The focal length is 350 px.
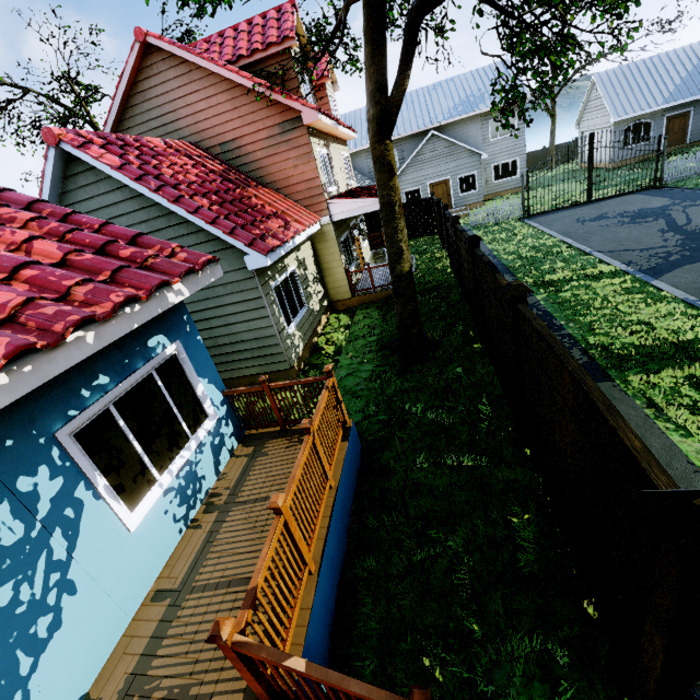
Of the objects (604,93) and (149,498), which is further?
(604,93)

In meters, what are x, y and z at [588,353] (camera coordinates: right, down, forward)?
(4.93, 0.08, 7.22)

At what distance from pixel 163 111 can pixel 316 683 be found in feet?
47.6

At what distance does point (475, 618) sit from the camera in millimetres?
3561

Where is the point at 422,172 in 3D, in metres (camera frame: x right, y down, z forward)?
(5.38, -13.15, 25.89)

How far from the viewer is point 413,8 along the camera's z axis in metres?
5.62

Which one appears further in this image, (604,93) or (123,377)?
(604,93)

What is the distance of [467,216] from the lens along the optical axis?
25.0 m

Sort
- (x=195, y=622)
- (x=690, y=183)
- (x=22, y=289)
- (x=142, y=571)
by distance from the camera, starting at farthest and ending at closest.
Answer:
(x=690, y=183) → (x=142, y=571) → (x=195, y=622) → (x=22, y=289)

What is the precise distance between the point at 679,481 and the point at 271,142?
41.5ft

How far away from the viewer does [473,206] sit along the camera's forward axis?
26.5 meters

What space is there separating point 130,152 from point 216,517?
8.32 meters

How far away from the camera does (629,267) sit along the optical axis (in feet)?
35.5

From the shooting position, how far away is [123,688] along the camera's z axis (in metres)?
3.14

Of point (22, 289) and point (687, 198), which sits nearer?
point (22, 289)

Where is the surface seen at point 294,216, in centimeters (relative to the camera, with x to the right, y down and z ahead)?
(-166, -403, 1054)

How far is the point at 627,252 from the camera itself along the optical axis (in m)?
11.9

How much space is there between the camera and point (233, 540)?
426cm

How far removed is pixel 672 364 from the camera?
6.30m

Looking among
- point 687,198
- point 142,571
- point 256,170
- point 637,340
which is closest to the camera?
point 142,571

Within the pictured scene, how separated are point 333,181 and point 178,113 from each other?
17.9 feet

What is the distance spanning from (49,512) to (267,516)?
2.21m

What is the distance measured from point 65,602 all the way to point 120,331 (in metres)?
2.47
